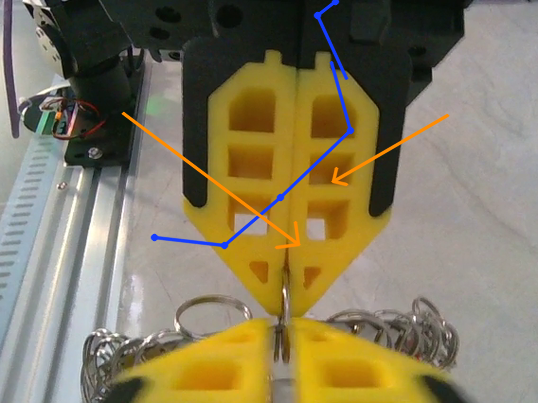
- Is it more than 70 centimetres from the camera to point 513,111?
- no
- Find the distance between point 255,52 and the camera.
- about 8.2 centimetres
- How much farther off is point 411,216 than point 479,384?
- about 9.2 centimetres
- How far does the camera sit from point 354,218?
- about 8.9 centimetres
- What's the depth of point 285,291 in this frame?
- about 9.1 centimetres
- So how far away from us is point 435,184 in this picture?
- about 40.4 centimetres
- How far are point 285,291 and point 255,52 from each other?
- about 5.6 centimetres
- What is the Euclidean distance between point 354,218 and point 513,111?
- about 50.8 centimetres
